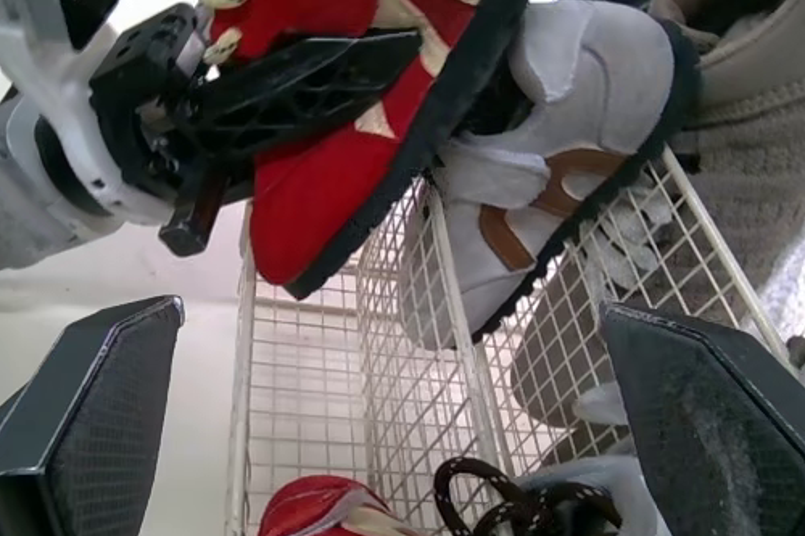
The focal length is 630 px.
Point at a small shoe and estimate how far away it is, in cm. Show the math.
Position in the image: (607, 74)
Edge pixels: (449, 236), (651, 19)
Size in the image = sqrt((651 - 449)^2 + (236 - 19)^2) = 296 px
Physical size: about 9.7 cm
Depth = focal length * physical size / size in the image = 630 * 9.7 / 296 = 20.6 cm
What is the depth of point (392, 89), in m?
0.175
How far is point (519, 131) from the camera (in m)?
0.203
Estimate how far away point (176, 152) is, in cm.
20.7
